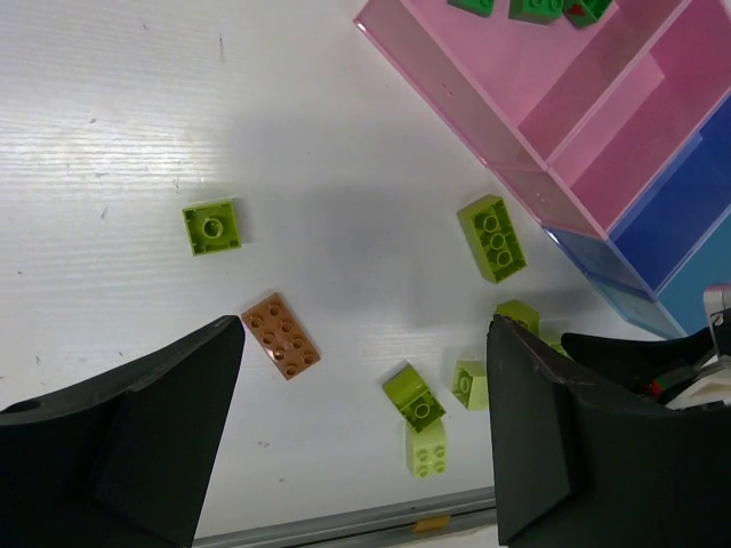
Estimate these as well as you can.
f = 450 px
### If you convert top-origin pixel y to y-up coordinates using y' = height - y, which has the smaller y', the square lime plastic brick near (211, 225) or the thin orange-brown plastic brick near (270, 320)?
the thin orange-brown plastic brick

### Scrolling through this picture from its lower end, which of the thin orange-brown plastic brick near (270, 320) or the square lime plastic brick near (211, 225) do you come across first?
the thin orange-brown plastic brick

